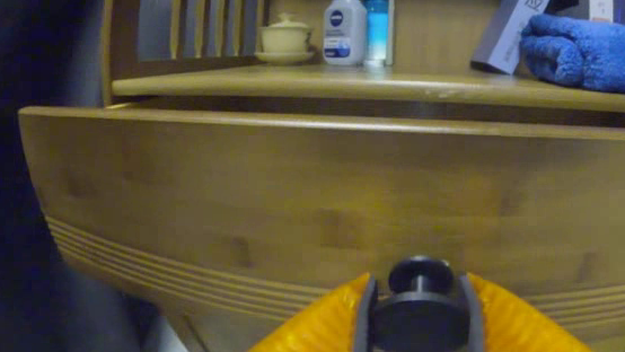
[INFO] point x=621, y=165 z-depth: 122 millimetres
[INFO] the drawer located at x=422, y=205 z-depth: 153 millimetres
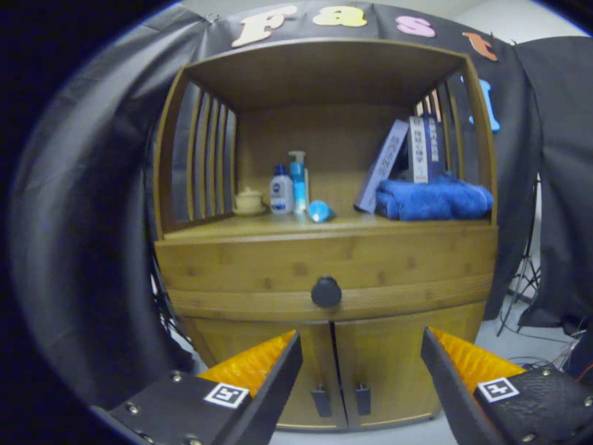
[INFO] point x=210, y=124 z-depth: 539 millimetres
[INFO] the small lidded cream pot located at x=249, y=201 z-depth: 595 millimetres
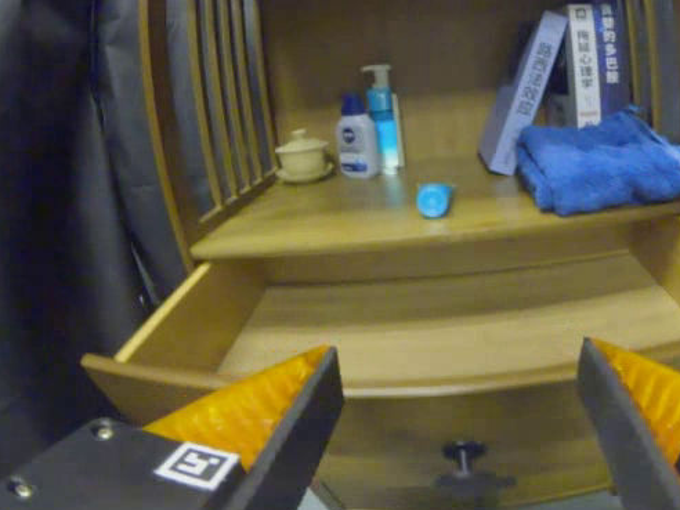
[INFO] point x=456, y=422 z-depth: 233 millimetres
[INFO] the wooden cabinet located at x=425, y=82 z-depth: 663 millimetres
